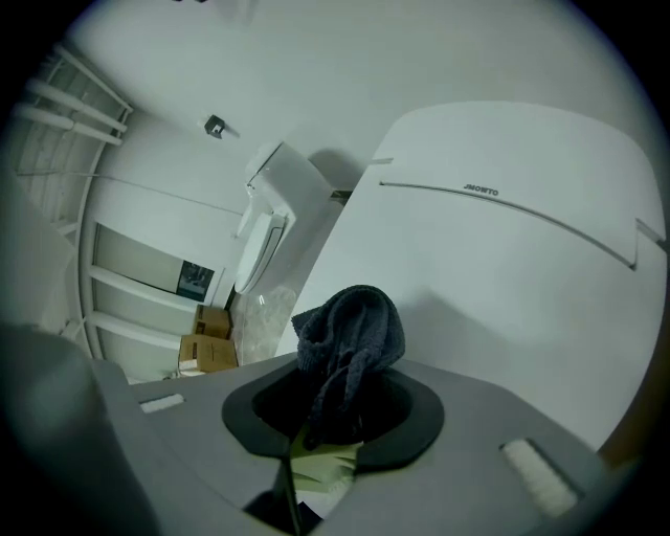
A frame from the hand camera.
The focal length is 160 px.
**Along the viewing direction, how far away is the dark cloth seen at x=351, y=330?
1: 9.1cm
2: 2.6cm
3: 17.1cm
4: 4.8cm**
1

**Tell me the distance from the camera to the spot at pixel x=218, y=309.
1: 611.2cm
2: 365.9cm
3: 219.0cm
4: 131.1cm**
3

**Distance of the spot at pixel x=246, y=172 from camera < 30cm?
1: No
2: Yes**
1

**Find the distance between the spot at pixel x=395, y=264 and the camera.
1: 16.1cm
2: 8.2cm**
1

**Which one's nearer, the spot at pixel x=202, y=165 or the spot at pixel x=404, y=134?
1: the spot at pixel x=202, y=165
2: the spot at pixel x=404, y=134**
2

**Camera-wise, the spot at pixel x=229, y=272 or the spot at pixel x=367, y=244, which is closer?
1: the spot at pixel x=229, y=272
2: the spot at pixel x=367, y=244**
2

